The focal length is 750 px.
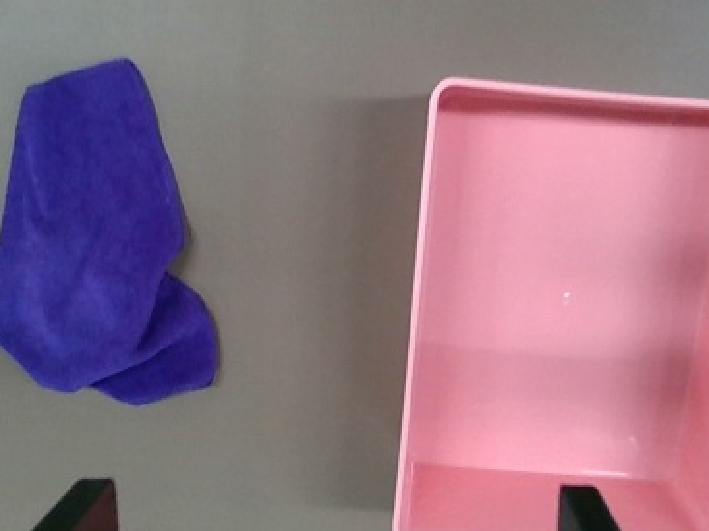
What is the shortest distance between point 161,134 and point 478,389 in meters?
0.315

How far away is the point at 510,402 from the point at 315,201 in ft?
0.726

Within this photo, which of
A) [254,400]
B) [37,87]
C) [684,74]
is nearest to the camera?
[684,74]

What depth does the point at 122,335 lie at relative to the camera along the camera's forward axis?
0.568 metres

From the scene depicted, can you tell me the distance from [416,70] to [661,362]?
0.968ft

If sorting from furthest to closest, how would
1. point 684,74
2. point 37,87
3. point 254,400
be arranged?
point 254,400 > point 37,87 > point 684,74

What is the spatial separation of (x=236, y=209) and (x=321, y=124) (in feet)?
0.304

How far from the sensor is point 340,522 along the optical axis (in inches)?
24.94

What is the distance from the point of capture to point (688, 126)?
53.3cm

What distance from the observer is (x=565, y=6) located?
0.522m

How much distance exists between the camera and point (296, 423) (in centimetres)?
61.5

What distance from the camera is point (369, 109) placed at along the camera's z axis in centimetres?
55.0

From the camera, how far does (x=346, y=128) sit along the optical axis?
1.819 feet

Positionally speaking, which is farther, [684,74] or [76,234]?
[76,234]

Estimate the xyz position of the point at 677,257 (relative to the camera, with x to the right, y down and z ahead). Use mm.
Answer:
(246, -6, 556)

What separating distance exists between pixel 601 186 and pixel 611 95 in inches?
4.49

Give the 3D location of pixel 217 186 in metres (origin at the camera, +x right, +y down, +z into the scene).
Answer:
(-0.104, -0.061, 0.573)

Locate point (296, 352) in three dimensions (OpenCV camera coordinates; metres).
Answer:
(-0.045, 0.068, 0.600)

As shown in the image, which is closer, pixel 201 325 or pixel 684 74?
pixel 684 74

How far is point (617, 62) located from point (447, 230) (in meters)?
0.176

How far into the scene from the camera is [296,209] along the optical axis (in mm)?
573

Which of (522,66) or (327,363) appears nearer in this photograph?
(522,66)

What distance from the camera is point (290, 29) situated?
0.540 meters
